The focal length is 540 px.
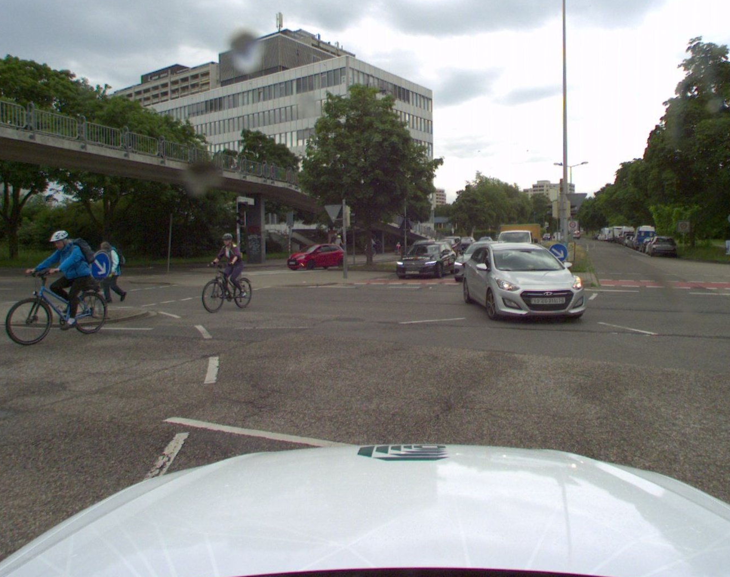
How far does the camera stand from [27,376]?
6.63 metres

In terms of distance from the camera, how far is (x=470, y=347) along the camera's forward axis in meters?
7.66

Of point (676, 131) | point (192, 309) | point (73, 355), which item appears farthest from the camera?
point (676, 131)

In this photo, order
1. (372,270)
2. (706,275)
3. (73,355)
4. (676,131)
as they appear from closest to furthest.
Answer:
(73,355) < (706,275) < (372,270) < (676,131)

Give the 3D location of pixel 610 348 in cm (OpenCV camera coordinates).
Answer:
(343, 81, 742)

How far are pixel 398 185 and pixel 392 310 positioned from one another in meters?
13.9

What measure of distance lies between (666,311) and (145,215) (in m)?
39.6

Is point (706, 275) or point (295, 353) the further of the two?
point (706, 275)

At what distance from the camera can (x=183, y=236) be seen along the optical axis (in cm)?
4203

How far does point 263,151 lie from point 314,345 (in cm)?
4225

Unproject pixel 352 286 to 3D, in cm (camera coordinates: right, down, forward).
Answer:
(-40, -11, 1877)

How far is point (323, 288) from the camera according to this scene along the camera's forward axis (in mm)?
17996

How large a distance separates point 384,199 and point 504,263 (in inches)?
554

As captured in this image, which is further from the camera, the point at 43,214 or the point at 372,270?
the point at 43,214

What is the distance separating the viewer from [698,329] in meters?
8.88

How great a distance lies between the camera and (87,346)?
847cm

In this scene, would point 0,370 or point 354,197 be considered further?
point 354,197

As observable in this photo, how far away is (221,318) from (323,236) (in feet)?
162

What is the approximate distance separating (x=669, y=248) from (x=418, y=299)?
33.1 m

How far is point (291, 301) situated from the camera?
14582 millimetres

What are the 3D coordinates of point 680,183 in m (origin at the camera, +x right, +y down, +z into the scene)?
(23.43, -7.69, 38.15)

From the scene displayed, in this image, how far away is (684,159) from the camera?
36178mm

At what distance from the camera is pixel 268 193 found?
36.0m
